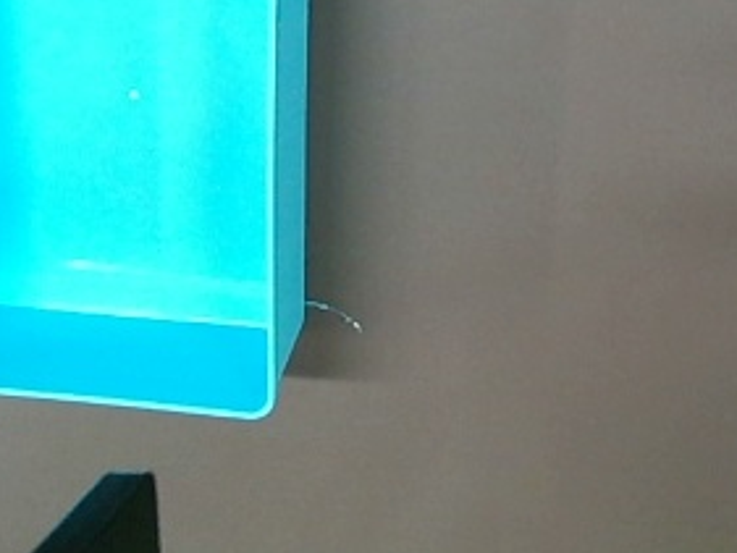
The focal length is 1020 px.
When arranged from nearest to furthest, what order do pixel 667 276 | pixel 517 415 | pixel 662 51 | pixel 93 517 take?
1. pixel 93 517
2. pixel 662 51
3. pixel 667 276
4. pixel 517 415

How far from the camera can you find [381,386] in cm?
70.5

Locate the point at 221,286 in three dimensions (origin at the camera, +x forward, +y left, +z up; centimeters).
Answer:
(70.2, 9.5, -0.5)

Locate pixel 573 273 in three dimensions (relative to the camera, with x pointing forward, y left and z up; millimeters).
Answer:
(651, -133, 2)

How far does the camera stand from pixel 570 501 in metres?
0.709

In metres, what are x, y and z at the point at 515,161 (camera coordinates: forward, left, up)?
(0.632, -0.093, 0.073)

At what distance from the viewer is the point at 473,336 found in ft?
2.230

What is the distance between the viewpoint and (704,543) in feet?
2.298

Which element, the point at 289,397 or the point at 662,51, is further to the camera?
the point at 289,397

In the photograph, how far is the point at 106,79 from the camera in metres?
0.667

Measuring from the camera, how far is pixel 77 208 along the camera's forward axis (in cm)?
70.3

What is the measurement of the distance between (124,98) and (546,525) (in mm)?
403

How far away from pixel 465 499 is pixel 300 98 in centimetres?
30.0

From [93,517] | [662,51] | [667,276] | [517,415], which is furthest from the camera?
[517,415]

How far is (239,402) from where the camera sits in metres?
0.615

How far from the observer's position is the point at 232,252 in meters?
0.693

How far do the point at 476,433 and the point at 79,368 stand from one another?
0.839 feet

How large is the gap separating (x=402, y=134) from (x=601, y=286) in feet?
0.530

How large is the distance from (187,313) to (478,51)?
0.266 metres

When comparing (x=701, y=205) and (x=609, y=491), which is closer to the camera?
(x=701, y=205)

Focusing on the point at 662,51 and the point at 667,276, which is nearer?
the point at 662,51

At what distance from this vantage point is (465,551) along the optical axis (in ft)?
2.422

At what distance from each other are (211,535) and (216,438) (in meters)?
0.078
